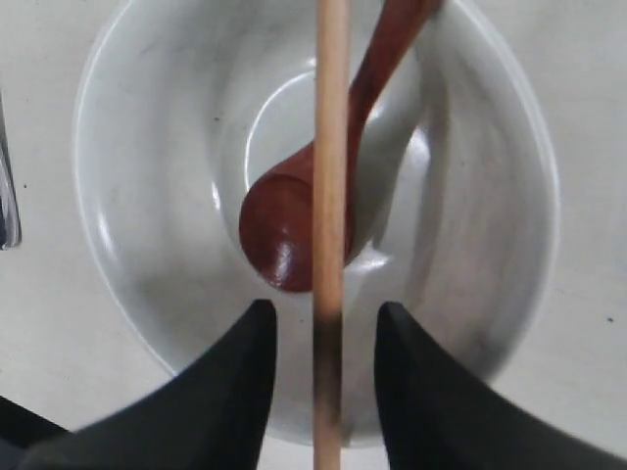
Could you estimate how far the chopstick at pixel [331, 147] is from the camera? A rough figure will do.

Somewhere near 0.10 m.

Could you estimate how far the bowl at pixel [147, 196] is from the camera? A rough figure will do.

Somewhere near 0.16 m.

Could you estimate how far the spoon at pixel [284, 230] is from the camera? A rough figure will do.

Somewhere near 0.15 m.

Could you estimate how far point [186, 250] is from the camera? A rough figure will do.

Somewhere near 0.17 m.

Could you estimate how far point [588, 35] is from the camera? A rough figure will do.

Somewhere near 0.13 m.

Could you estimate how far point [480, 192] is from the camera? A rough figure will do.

Somewhere near 0.13 m.

